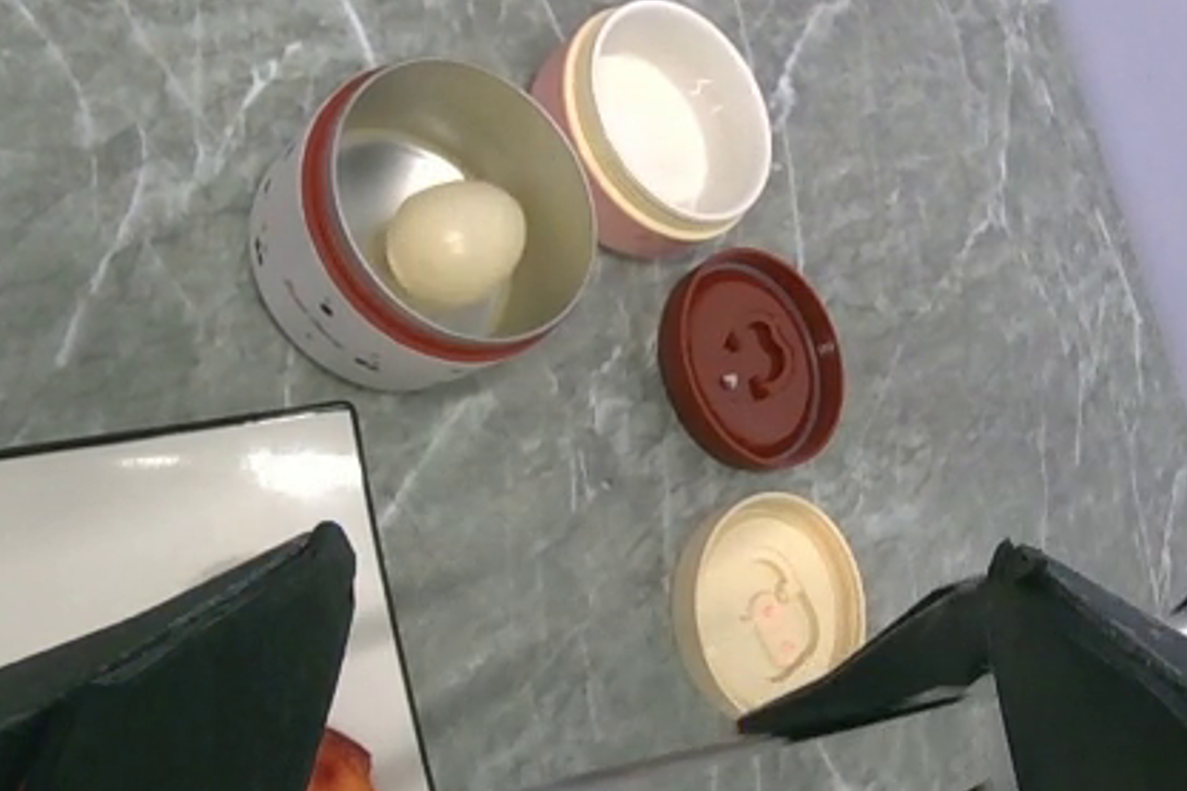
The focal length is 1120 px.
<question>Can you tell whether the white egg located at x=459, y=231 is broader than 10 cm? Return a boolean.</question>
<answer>false</answer>
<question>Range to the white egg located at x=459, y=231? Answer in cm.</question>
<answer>42.9 cm</answer>
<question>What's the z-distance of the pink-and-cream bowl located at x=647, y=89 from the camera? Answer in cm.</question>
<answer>56.3 cm</answer>
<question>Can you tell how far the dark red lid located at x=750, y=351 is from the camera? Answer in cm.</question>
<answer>58.9 cm</answer>
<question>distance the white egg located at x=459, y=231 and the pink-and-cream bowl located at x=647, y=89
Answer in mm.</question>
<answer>177 mm</answer>
